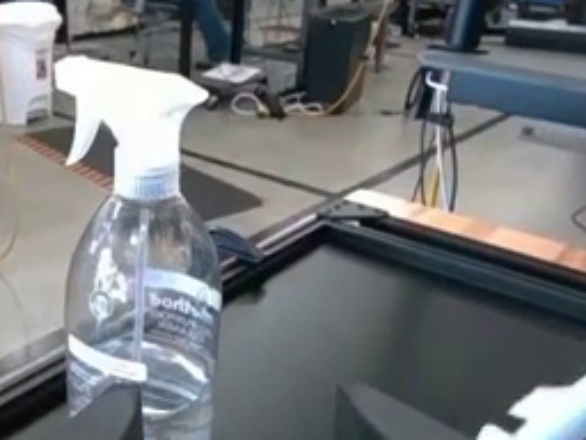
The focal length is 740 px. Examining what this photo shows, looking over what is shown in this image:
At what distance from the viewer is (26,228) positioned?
2783mm

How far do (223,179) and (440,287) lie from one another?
2.818 meters

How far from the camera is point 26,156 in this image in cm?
350.1

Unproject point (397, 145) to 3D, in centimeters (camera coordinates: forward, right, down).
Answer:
(418.3, 53.7, -39.2)

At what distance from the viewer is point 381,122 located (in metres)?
4.554

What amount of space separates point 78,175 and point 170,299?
3.122 meters

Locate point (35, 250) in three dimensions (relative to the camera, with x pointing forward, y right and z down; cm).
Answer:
(260.3, -94.0, 10.9)

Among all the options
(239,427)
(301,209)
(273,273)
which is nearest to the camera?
(239,427)

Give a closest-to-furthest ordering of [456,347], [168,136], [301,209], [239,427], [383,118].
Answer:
[168,136] < [239,427] < [456,347] < [301,209] < [383,118]

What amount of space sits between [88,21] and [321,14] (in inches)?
65.95

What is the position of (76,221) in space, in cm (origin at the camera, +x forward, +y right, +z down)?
(287.5, -86.3, 0.2)

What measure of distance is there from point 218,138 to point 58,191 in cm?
114.4

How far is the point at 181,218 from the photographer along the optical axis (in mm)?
369

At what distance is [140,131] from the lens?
1.126ft

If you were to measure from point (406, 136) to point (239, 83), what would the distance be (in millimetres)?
1053

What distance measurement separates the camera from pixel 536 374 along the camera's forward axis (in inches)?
23.68

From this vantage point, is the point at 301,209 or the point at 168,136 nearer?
the point at 168,136

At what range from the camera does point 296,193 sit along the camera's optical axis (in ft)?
11.186

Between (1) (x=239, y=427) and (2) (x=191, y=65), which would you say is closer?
(1) (x=239, y=427)

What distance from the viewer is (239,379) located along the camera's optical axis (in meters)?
0.552

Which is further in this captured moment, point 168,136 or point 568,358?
point 568,358

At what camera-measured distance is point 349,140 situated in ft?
13.669

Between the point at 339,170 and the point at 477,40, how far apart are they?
2.566 metres
